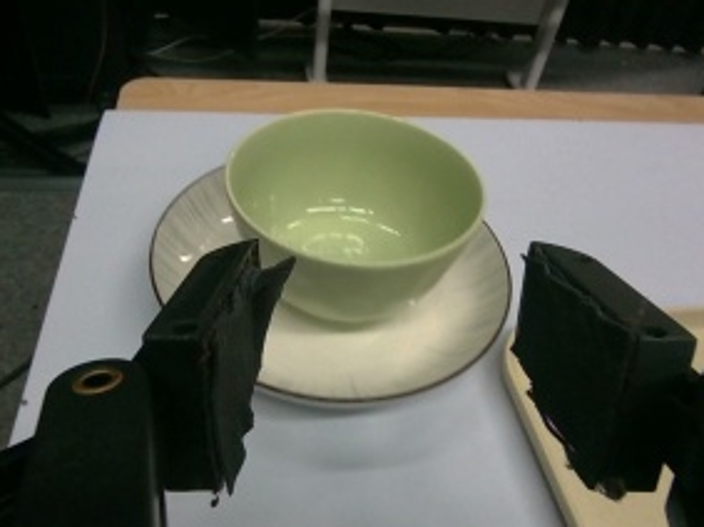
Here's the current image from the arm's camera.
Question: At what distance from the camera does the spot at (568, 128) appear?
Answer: Roughly 471 millimeters.

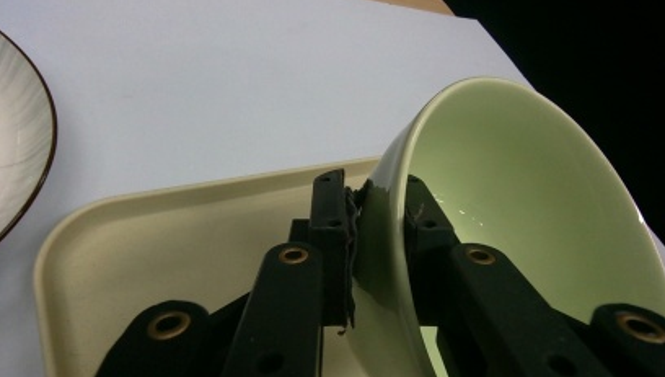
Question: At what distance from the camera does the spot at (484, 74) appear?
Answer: Roughly 470 millimeters.

